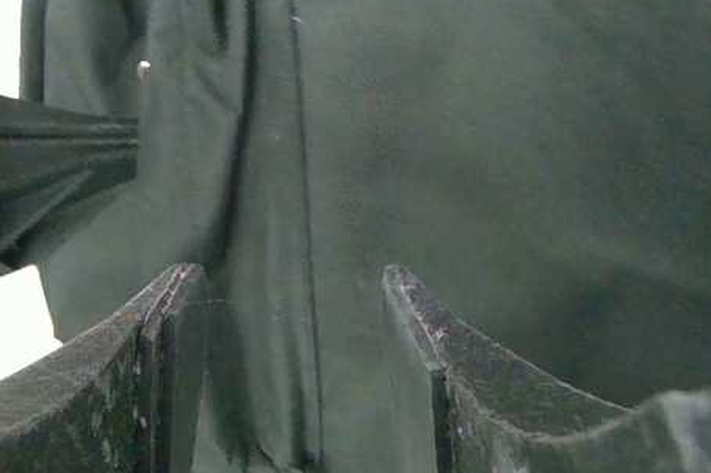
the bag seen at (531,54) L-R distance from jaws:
Right 7.0cm
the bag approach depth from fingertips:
8.1cm
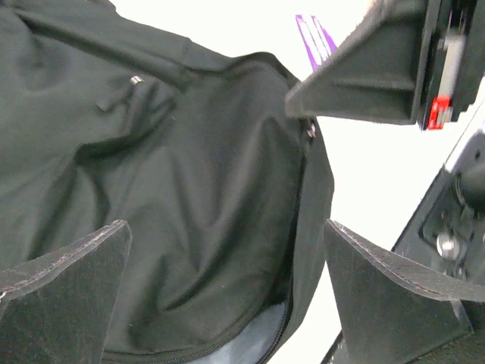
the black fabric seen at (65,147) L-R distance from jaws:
Left 14.2cm
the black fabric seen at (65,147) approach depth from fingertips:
12.4cm
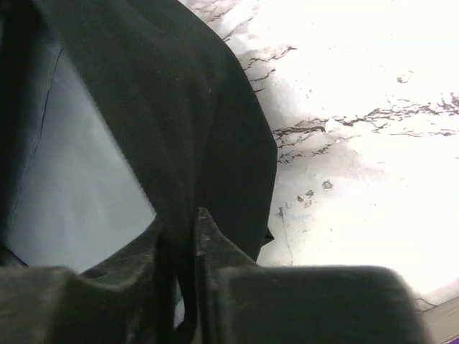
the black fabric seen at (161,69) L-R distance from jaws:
Left 1.1cm
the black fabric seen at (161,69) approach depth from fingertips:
4.7cm
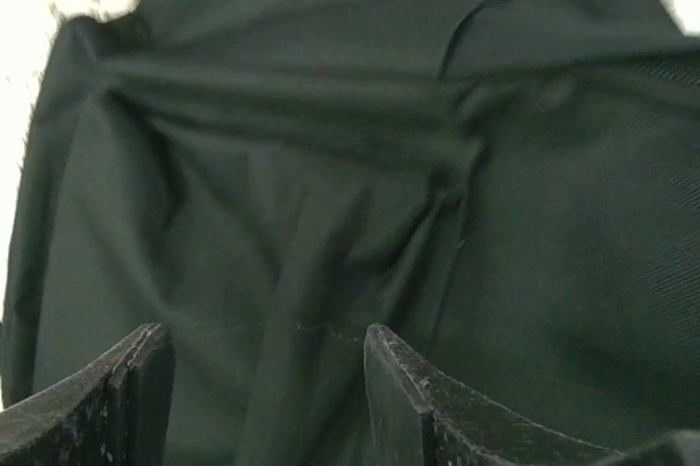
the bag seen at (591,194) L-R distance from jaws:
Right 9.2cm
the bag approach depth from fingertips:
3.9cm
